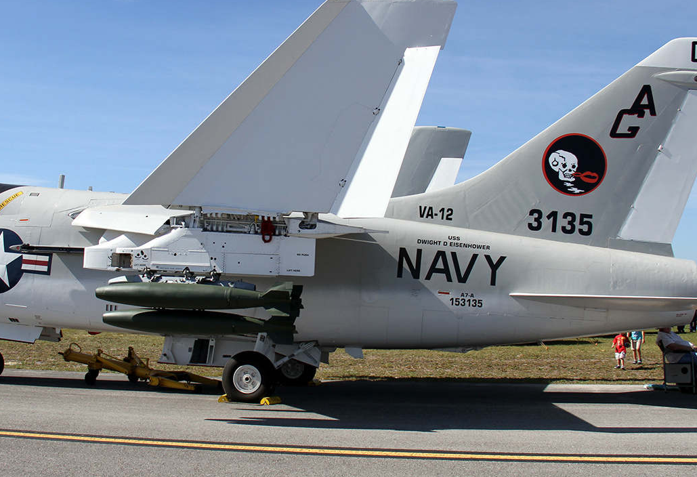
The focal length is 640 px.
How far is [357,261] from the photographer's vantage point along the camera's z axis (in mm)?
11043

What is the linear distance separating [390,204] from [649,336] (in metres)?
25.5

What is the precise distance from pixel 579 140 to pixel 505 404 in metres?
4.70

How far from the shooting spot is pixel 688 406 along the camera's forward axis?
10.9m

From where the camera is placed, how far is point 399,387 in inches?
510

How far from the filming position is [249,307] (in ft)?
30.5

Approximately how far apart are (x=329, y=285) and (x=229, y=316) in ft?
6.55

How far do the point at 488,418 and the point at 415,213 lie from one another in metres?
3.87

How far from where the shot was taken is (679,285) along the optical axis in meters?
10.9

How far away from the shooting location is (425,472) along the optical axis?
20.0 feet

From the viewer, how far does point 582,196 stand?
1135 cm

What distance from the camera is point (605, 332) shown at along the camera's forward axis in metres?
11.1

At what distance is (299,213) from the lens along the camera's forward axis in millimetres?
10323

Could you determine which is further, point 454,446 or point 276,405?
point 276,405

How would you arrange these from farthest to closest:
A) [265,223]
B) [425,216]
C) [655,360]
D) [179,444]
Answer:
[655,360], [425,216], [265,223], [179,444]

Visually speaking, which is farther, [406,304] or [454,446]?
[406,304]

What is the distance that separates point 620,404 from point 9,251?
1128 cm

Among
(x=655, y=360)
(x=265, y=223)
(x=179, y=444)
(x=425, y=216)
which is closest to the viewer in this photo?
(x=179, y=444)

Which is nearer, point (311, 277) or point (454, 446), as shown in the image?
point (454, 446)

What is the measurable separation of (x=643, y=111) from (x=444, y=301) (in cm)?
472

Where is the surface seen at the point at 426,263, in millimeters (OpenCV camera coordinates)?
(1321, 428, 11020)

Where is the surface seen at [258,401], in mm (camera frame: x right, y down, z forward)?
(-1417, 2557, 9863)

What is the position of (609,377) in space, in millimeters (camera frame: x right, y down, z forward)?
(6165, 3304, 15450)
